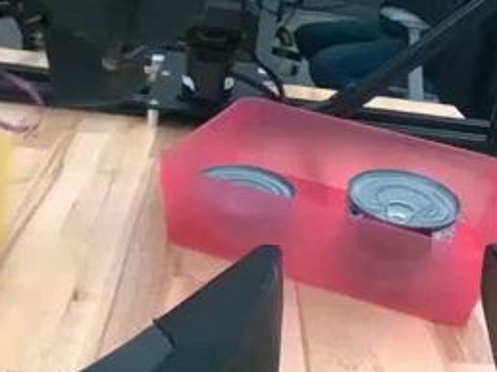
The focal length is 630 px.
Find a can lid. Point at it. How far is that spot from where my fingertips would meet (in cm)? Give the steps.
Where the fingertips would meet: at (393, 273), depth: about 11.0 cm
Can lid: at (397, 197), depth: about 46.6 cm
Forward = object depth - fingertip depth = 46.6 - 11.0 = 35.6 cm
Right of the fingertips: about 3.6 cm
Down from the fingertips: about 0.6 cm
Distance = sqrt(forward^2 + right^2 + down^2) = sqrt(35.6^2 + 3.6^2 + 0.6^2) = 35.8 cm
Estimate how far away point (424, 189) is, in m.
0.480
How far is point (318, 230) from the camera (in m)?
0.440
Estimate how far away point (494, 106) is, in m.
0.751
